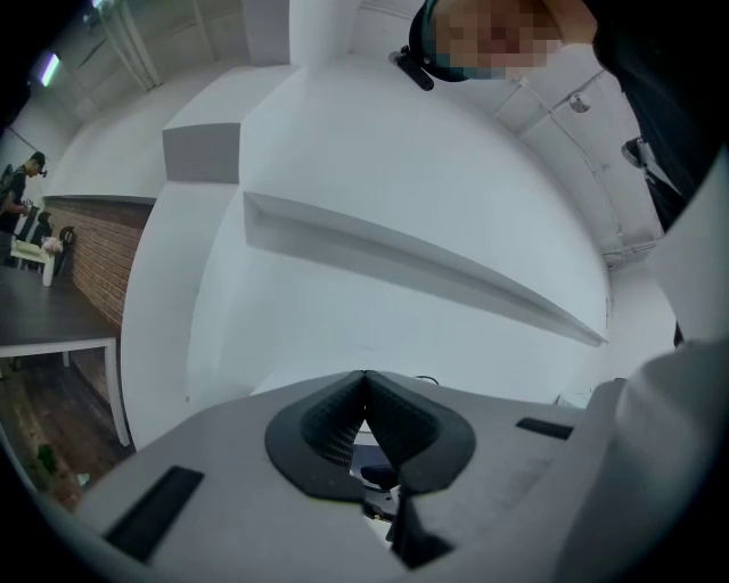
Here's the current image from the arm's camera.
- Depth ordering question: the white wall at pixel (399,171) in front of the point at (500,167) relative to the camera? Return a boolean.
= True
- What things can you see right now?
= I can see white walls, a brick wall, a table, two people, a ceiling with pipes, a lit light and my own gripper.
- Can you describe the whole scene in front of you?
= I'm looking through a wide, round fisheye view at a white wall with a long recessed ledge, with my dark gripper jaws at the bottom. A person whose face is blurred out leans in at the top right, wearing dark clothing and something dark on their head. On the left there is a table, a brick wall and another person standing farther back.
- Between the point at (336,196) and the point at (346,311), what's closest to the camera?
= point at (336,196)
